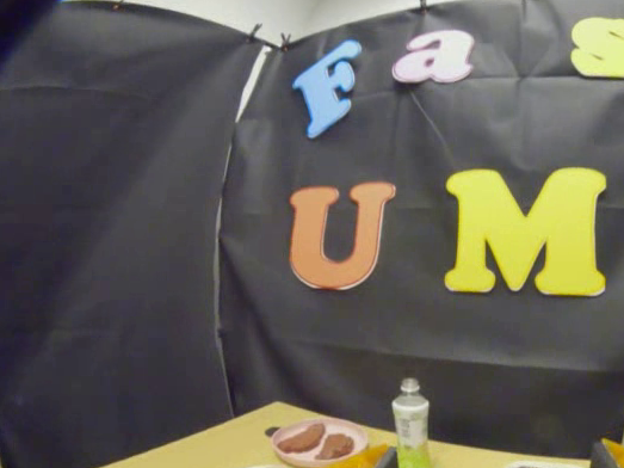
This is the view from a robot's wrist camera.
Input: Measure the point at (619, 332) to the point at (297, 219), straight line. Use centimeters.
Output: Around 84.0 cm.
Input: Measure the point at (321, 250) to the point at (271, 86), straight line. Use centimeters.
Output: Around 71.2 cm.
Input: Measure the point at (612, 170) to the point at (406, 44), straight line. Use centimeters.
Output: Around 70.1 cm.
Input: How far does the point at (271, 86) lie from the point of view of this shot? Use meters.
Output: 1.251 m from the camera.
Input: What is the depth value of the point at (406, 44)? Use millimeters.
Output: It's about 968 mm away.
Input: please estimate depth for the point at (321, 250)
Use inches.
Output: Maybe 38.7 in.
